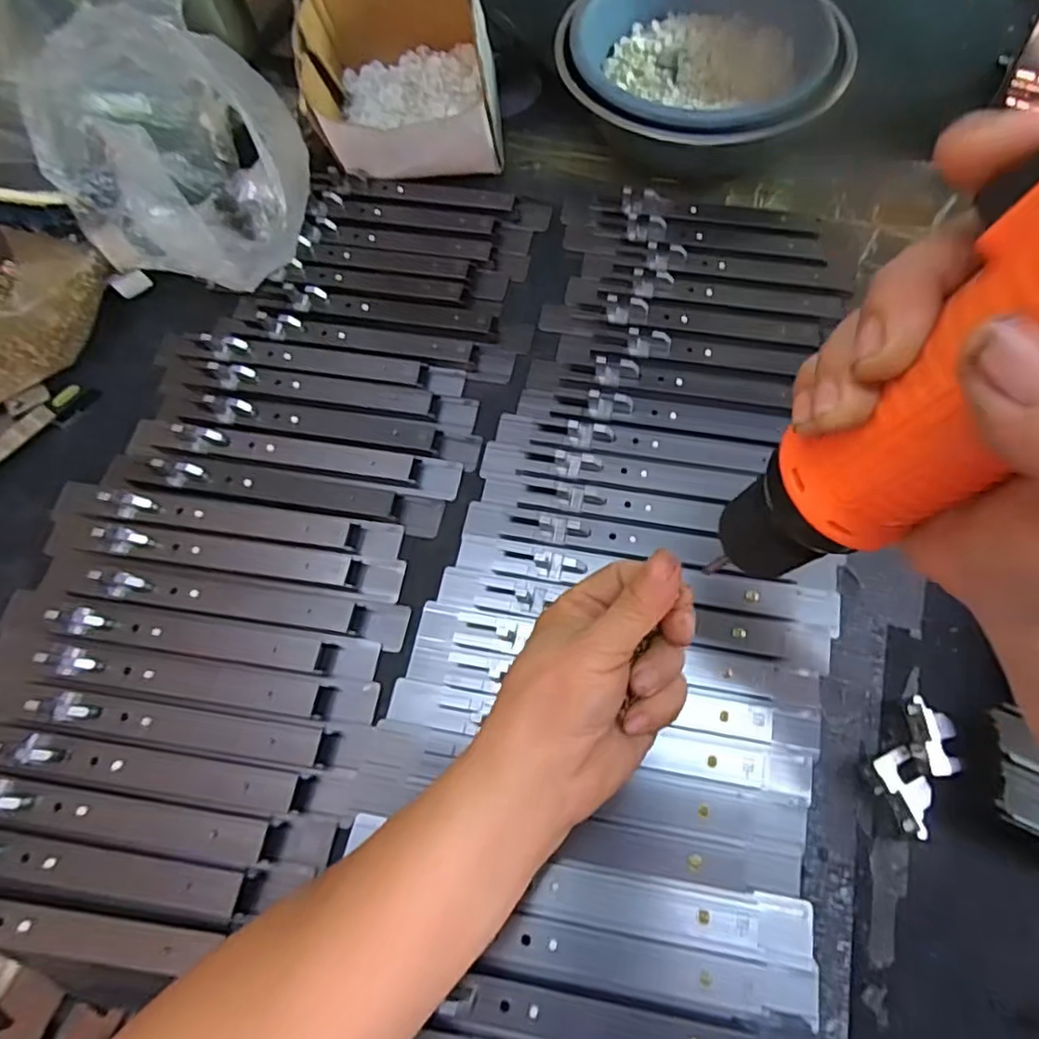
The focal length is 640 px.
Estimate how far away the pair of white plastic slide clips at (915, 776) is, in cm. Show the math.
Opposite edges: (951, 721), (895, 816)
Physical span ≈ 5.5 cm
Apparent span = √((951 − 895)² + (816 − 721)²) = 110 px
Depth = focal length × physical span / apparent span = 640 × 5.5 / 110 = 32.0 cm
